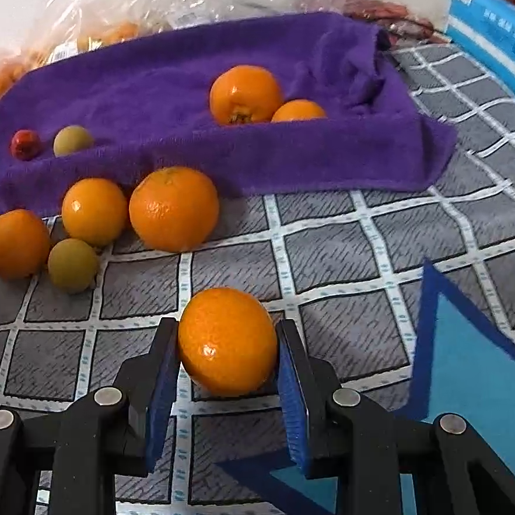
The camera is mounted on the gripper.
Can you measure the small red fruit located at (24, 147) to the blue tissue pack located at (487, 26)? Reply in plain English. -> The real-world distance between the small red fruit located at (24, 147) and the blue tissue pack located at (487, 26) is approximately 39.2 centimetres.
Give your best guess for how wide the orange located at (228, 344) is. Reply in plain English. -> The width across the orange located at (228, 344) works out to 3.0 centimetres.
The orange located at (228, 344) or the small red fruit located at (24, 147), farther from camera? Reply in plain English. -> Between the orange located at (228, 344) and the small red fruit located at (24, 147), the one lying at greater depth is the small red fruit.
